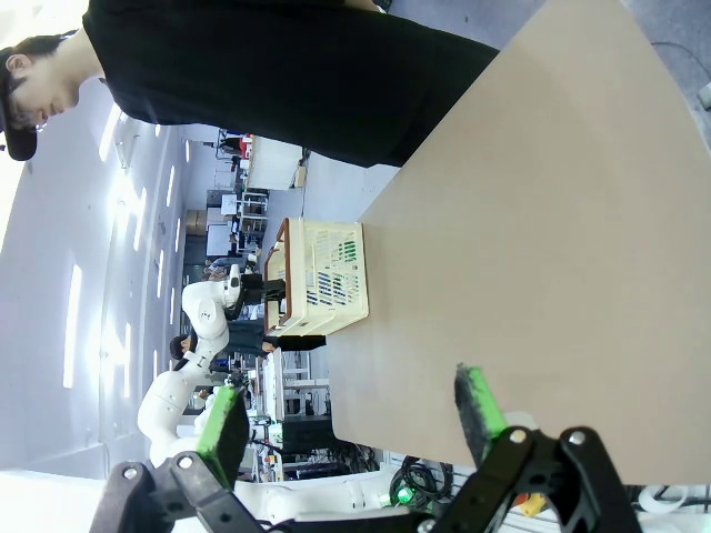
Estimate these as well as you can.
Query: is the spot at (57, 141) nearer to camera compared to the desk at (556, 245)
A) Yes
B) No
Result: B) No
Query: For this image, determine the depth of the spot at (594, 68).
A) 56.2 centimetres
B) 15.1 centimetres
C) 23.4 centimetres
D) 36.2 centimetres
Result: D) 36.2 centimetres
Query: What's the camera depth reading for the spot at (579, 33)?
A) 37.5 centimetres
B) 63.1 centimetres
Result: A) 37.5 centimetres
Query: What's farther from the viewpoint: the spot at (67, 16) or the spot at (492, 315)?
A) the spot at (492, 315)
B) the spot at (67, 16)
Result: B) the spot at (67, 16)
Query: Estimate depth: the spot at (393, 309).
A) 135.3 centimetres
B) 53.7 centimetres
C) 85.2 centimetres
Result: C) 85.2 centimetres
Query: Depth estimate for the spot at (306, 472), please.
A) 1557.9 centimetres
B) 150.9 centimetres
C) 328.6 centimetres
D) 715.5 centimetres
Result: C) 328.6 centimetres
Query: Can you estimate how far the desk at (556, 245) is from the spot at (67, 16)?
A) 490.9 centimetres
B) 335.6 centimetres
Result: B) 335.6 centimetres
